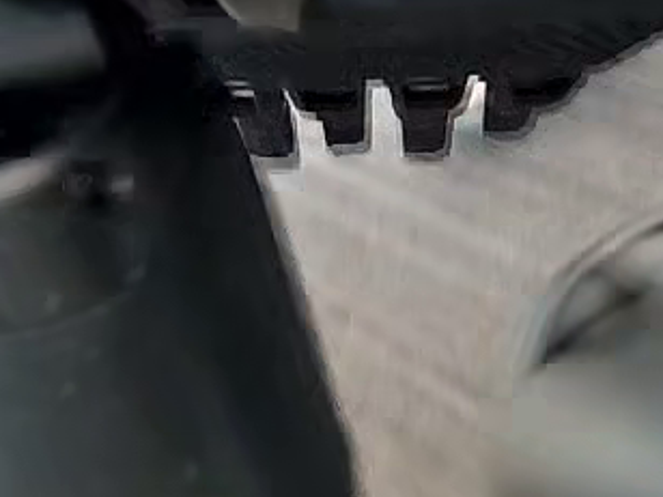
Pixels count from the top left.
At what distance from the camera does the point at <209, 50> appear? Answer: 6.1 centimeters.
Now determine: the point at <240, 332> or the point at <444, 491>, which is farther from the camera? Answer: The point at <444, 491>.
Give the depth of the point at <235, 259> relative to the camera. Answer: 6.3 centimeters.
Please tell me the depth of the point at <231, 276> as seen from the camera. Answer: 6.2 centimeters.
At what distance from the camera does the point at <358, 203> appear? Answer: 78.5 centimeters.
